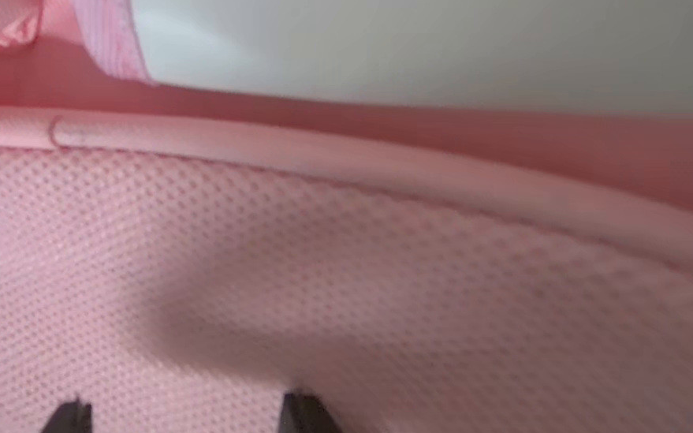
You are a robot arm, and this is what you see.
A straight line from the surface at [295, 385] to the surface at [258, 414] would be 0.012 m long.
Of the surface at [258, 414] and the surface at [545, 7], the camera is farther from the surface at [258, 414].
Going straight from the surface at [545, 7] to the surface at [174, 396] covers 0.096 m.
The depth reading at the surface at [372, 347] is 0.104 m.
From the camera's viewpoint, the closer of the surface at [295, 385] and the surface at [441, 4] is the surface at [441, 4].
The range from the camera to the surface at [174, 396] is 0.115 m.
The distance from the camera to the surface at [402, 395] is 0.108 m.
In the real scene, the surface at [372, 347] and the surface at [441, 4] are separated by 0.059 m, point to point.
